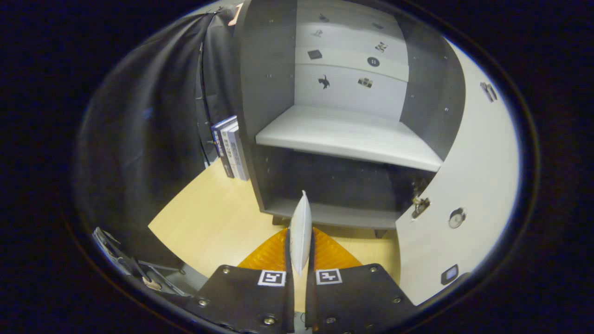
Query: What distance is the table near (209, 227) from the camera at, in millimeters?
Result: 408 mm.
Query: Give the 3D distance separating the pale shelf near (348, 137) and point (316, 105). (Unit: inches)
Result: 9.8 in.
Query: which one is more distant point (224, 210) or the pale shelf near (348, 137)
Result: Point (224, 210).
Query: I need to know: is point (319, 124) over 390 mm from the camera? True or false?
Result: False.
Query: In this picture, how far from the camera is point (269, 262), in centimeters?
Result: 8.2 cm.
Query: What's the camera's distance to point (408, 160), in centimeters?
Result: 20.9 cm.
